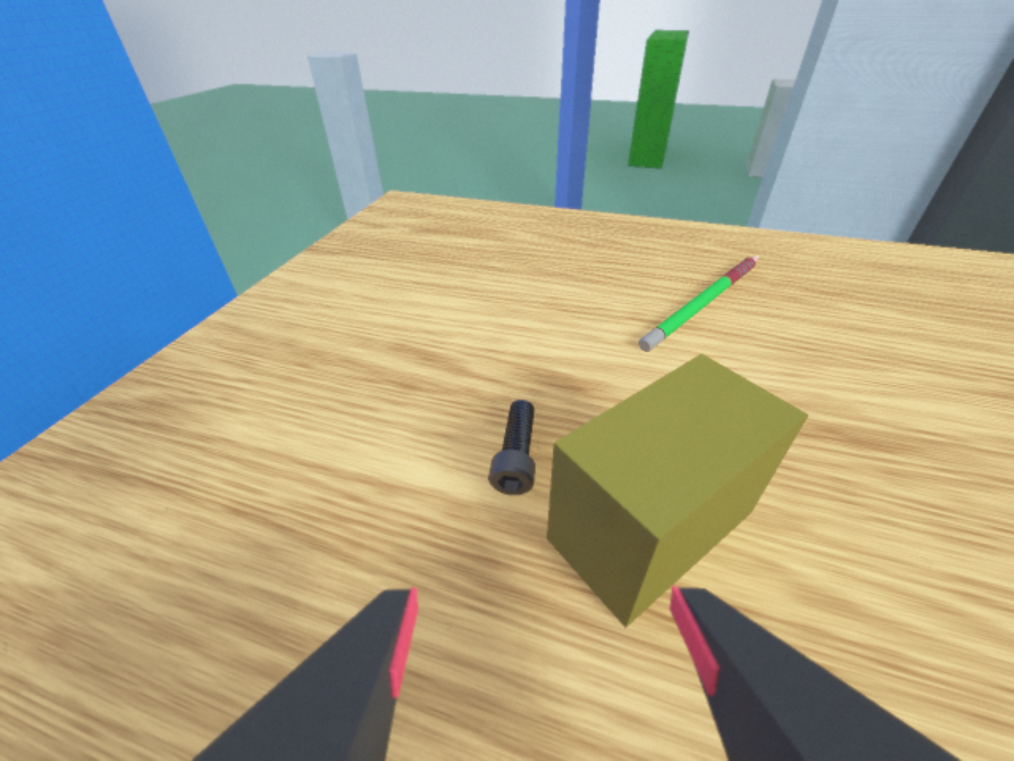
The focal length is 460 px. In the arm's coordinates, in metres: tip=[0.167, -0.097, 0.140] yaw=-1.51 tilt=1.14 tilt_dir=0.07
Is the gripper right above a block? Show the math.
Block: pixel (664, 479)
Where the gripper would land if lowered straight down: (538, 671)
Offset right in the picture ≈ 0.036 m
Offset up in the picture ≈ 0.031 m
Picture right, in the arm's axes = (cos(yaw), sin(yaw)) = (cos(-1.51), sin(-1.51)) = (0.061, -0.998)
Picture up, in the arm's axes = (-sin(yaw), cos(yaw)) = (0.998, 0.061)
Move = offset right × picture right + offset up × picture up = 0.036 × (0.061, -0.998) + 0.031 × (0.998, 0.061) = (0.033, -0.034) m
Goal = tip + move = (0.167, -0.097) + (0.033, -0.034) = (0.200, -0.131) m
Distance to move = √(0.033² + (-0.034)²) = 0.047 m
Lined up (within 0.02 m)? 0.047 ≥ 0.02, so no
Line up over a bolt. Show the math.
Bolt: pixel (515, 454)
Where the gripper would land if lowered straight down: (538, 671)
Offset right in the picture ≈ -0.005 m
Offset up in the picture ≈ 0.071 m
Picture right, in the arm's axes = (cos(yaw), sin(yaw)) = (cos(-1.51), sin(-1.51)) = (0.061, -0.998)
Picture up, in the arm's axes = (-sin(yaw), cos(yaw)) = (0.998, 0.061)
Move = offset right × picture right + offset up × picture up = -0.005 × (0.061, -0.998) + 0.071 × (0.998, 0.061) = (0.071, 0.009) m
Goal = tip + move = (0.167, -0.097) + (0.071, 0.009) = (0.238, -0.088) m
Distance to move = √(0.071² + 0.009²) = 0.072 m
Lined up to begin with (within 0.02 m)? 0.072 ≥ 0.02, so no
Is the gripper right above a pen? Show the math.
Pen: pixel (696, 305)
Where the gripper would land if lowered straight down: (538, 671)
Offset right in the picture ≈ 0.109 m
Offset up in the picture ≈ 0.195 m
Picture right, in the arm's axes = (cos(yaw), sin(yaw)) = (cos(-1.51), sin(-1.51)) = (0.061, -0.998)
Picture up, in the arm's axes = (-sin(yaw), cos(yaw)) = (0.998, 0.061)
Move = offset right × picture right + offset up × picture up = 0.109 × (0.061, -0.998) + 0.195 × (0.998, 0.061) = (0.201, -0.097) m
Goal = tip + move = (0.167, -0.097) + (0.201, -0.097) = (0.368, -0.194) m
Distance to move = √(0.201² + (-0.097)²) = 0.223 m
Lined up (within 0.02 m)? 0.223 ≥ 0.02, so no
